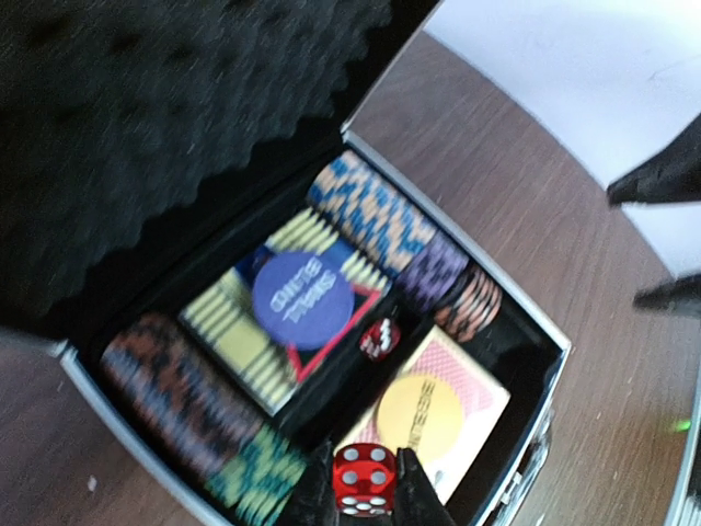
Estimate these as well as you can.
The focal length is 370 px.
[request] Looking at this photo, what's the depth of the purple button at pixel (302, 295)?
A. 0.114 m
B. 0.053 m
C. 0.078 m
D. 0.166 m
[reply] D.
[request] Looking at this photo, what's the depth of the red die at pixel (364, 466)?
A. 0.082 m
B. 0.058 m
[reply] A.
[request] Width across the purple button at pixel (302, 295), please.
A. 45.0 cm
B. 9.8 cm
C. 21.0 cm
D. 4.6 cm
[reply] D.
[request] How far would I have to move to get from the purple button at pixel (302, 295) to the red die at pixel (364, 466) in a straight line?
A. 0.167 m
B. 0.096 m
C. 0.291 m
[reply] B.
